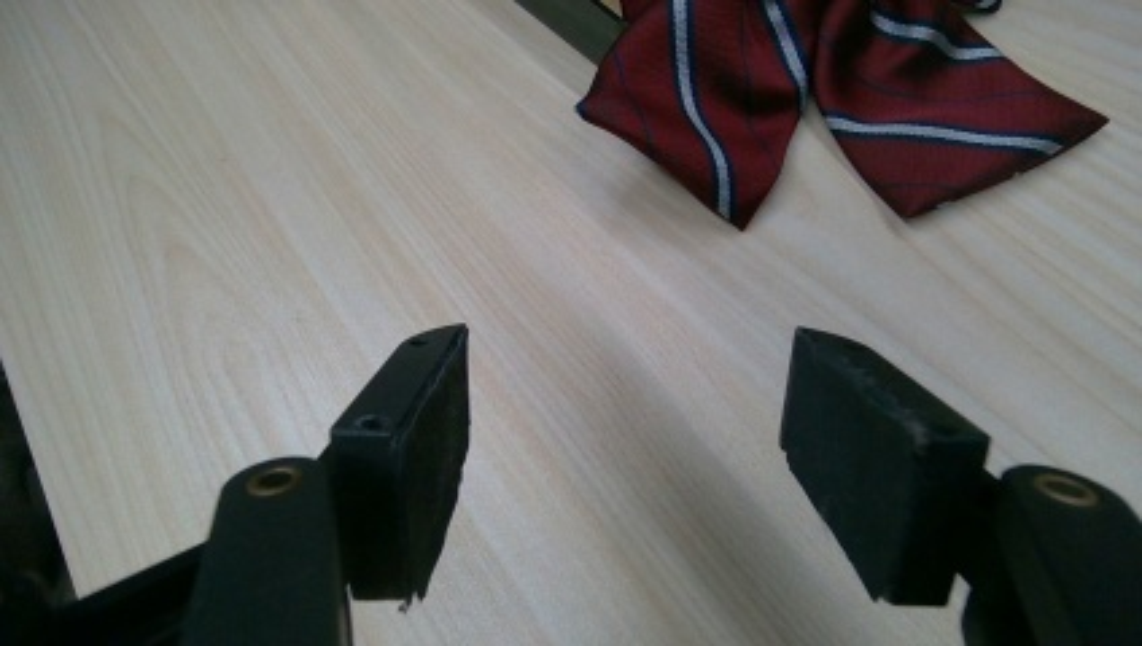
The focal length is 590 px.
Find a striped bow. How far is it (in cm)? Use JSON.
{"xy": [946, 119], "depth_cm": 17.2}
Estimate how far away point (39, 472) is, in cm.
18.5
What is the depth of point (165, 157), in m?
0.227
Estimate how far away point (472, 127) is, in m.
0.207
